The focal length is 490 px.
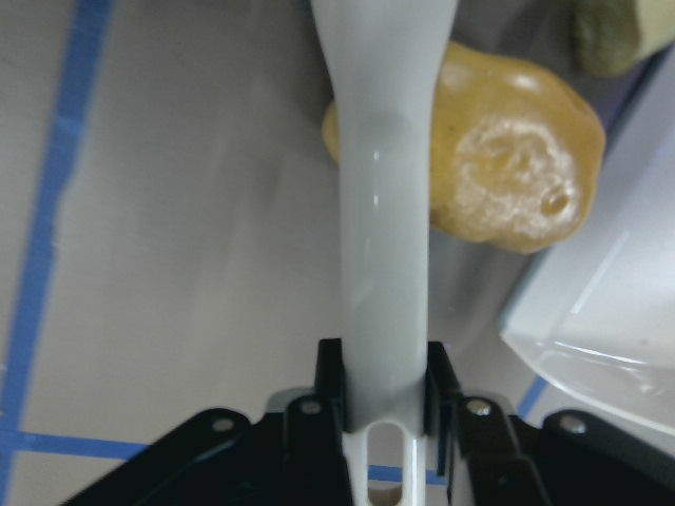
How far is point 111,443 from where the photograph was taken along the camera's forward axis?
0.710 feet

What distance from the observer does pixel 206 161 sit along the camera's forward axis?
0.175 metres

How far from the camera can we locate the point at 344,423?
0.140 metres

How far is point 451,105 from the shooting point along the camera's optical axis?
140mm

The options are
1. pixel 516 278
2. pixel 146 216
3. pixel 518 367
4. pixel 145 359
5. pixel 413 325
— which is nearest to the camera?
pixel 413 325

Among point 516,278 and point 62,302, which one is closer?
point 62,302

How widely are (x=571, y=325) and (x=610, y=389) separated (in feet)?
0.189

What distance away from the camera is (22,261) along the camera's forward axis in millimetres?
175

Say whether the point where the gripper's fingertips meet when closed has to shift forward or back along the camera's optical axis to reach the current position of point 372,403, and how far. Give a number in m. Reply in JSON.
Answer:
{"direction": "back", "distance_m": 0.024}

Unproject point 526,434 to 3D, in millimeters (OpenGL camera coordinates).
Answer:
(38, -39, -103)

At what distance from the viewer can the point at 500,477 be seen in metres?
0.080

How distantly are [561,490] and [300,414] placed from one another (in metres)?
0.053

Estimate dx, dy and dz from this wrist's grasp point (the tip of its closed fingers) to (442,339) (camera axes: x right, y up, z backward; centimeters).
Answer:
(3.4, -0.4, -7.6)

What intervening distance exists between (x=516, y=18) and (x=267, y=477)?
0.170 meters

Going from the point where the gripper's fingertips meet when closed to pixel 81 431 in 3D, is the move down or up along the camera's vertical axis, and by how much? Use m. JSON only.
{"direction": "down", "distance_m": 0.039}

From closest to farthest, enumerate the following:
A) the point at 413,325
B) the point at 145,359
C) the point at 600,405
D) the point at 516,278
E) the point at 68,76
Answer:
the point at 413,325 < the point at 68,76 < the point at 145,359 < the point at 516,278 < the point at 600,405

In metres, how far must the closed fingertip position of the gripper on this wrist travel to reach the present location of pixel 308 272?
0.060

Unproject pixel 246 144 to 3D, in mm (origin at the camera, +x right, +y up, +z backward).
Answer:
(-36, 38, -176)

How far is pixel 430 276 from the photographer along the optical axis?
8.58 inches

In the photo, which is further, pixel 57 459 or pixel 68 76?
pixel 57 459

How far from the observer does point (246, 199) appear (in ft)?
0.605

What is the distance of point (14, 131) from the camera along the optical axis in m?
0.157

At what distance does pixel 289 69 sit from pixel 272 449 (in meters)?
0.124

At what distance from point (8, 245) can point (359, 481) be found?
14.3 cm

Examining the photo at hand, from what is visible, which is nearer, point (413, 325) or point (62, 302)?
point (413, 325)

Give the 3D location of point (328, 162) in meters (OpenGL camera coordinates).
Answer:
(-0.007, 0.033, -0.185)

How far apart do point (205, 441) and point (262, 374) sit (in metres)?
0.123
